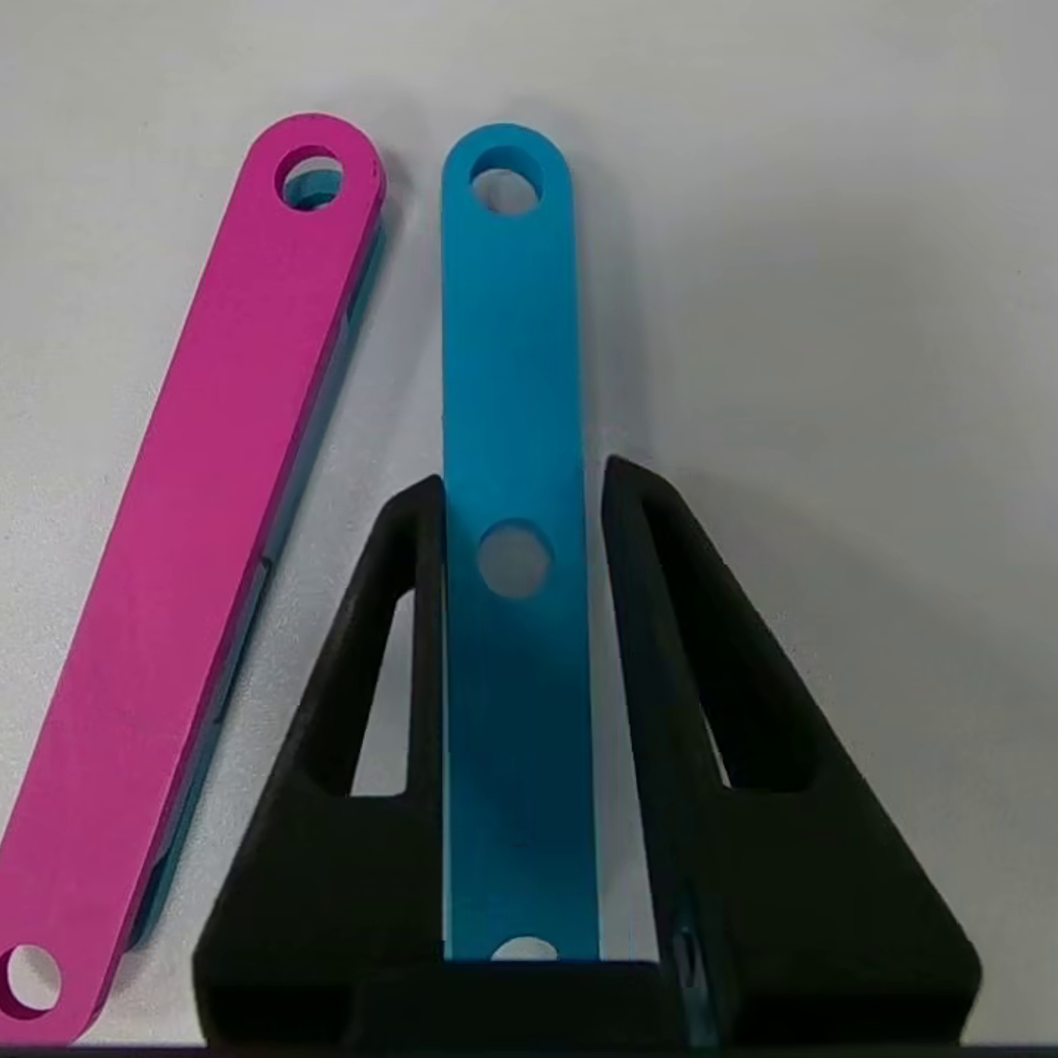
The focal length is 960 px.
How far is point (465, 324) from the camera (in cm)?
12.5
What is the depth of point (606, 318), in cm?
13.5
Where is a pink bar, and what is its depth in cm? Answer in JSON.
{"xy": [105, 781], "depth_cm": 12.6}
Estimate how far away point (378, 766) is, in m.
0.132
